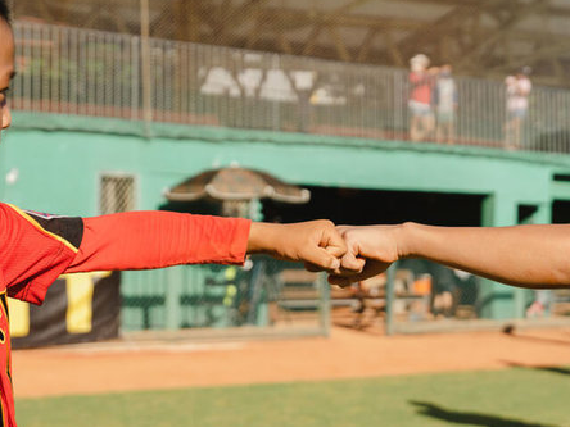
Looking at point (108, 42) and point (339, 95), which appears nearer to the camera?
point (108, 42)

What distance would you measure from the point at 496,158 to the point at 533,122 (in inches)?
72.1

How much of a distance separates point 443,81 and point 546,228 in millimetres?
18780

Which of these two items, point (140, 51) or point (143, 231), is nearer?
point (143, 231)

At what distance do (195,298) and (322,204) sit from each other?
7840mm

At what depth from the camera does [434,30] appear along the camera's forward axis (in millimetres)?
21335

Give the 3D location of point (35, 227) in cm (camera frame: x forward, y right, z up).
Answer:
(209, -67, -4)

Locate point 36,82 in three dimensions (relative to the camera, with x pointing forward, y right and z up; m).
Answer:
(14.66, -4.68, 2.47)

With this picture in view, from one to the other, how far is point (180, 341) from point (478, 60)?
12.0 meters

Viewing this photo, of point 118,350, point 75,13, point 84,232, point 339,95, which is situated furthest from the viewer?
point 339,95

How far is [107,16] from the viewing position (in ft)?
51.4

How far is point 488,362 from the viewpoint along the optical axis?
12.4 m

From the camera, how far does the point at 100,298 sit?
41.2 feet

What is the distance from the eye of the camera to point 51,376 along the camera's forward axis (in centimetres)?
998

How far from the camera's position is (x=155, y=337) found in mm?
13423

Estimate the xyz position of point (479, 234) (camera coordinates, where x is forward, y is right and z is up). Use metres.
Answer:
(1.68, 0.41, -0.04)

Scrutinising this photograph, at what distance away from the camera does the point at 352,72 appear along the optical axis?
736 inches

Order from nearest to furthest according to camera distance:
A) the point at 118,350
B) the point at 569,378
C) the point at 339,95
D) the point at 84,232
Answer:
the point at 84,232 → the point at 569,378 → the point at 118,350 → the point at 339,95

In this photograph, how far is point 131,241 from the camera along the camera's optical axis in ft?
7.21

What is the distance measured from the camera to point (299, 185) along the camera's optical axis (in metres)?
18.3

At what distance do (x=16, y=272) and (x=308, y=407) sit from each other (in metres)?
6.51

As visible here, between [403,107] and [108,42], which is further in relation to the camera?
[403,107]

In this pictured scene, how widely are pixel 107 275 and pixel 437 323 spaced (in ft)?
23.1
